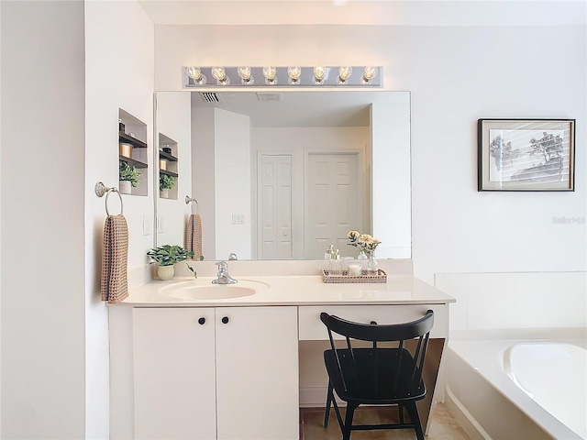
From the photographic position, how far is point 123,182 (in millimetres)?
1674

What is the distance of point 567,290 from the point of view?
2143 mm

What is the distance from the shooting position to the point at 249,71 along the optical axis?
6.70ft

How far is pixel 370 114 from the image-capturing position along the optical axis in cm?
207

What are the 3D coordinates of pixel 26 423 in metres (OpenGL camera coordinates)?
(-1.04, -0.79, -1.38)

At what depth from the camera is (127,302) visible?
59.1 inches

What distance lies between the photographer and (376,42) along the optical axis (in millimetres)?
2072

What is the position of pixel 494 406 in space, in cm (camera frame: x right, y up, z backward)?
(90, -84, -159)

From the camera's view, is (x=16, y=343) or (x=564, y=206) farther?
(x=564, y=206)

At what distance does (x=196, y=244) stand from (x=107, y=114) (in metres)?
0.85

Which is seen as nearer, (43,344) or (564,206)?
(43,344)

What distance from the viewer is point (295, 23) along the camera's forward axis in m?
2.05

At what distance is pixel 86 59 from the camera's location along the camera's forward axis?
1.38 metres

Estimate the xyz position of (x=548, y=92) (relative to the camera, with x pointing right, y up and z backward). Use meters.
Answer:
(1.52, 0.76, -2.11)

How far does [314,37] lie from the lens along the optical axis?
2064mm

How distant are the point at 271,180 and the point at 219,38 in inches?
34.5

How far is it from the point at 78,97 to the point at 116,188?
409 millimetres

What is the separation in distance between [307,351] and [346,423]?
0.69m

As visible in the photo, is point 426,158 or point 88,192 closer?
point 88,192

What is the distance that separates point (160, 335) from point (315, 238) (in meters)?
0.96

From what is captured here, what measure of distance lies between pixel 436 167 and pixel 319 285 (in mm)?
997
